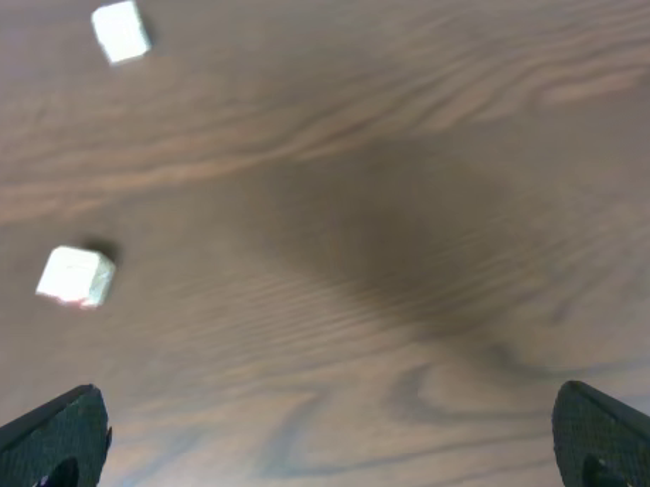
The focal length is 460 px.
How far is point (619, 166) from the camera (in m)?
0.389
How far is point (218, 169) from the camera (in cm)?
36.5
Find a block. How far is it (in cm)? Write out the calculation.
Position in the image: (77, 276)
Opposite edges: (67, 303), (85, 250)
Apparent size = √((85 − 67)² + (303 − 250)²) = 56 px
True size ≈ 3.7 cm
Depth = focal length × true size / apparent size = 460 × 3.7 / 56 = 30.4 cm
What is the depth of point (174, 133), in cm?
37.4
